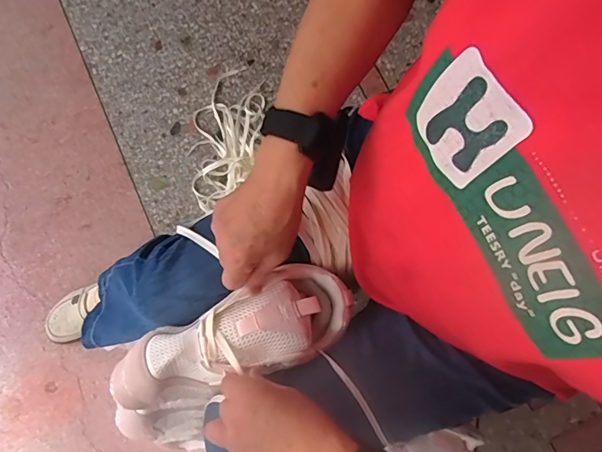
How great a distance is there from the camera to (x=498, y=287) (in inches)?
11.31

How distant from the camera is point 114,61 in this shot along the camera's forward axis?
1070 mm

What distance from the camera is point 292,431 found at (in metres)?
0.33

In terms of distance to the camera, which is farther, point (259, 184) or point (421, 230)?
point (259, 184)

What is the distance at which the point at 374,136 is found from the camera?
15.70 inches

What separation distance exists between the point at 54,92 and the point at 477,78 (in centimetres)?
105.2

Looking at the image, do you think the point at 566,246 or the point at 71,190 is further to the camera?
the point at 71,190

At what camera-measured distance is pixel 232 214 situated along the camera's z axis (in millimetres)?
403

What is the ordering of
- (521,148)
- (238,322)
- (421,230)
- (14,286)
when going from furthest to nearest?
(14,286)
(238,322)
(421,230)
(521,148)

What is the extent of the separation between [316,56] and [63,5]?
1040mm

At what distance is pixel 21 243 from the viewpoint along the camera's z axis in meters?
0.94

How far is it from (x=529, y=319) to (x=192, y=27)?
3.511 ft

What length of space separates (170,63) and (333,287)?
0.81 metres

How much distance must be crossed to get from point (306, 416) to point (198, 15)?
3.448ft

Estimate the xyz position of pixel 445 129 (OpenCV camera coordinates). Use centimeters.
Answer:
(8.1, -5.4, 27.6)

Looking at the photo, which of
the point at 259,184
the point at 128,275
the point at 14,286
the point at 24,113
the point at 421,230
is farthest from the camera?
the point at 24,113

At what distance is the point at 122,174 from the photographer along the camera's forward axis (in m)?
0.98

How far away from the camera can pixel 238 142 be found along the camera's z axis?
3.316 feet

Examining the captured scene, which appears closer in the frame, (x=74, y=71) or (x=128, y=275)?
(x=128, y=275)

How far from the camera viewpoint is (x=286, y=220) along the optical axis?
39.4cm

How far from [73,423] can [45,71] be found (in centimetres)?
78.9

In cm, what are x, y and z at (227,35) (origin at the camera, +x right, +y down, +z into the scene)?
(-17.8, -45.0, 111.4)

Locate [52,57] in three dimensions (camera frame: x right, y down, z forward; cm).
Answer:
(-58.5, -39.6, 106.2)
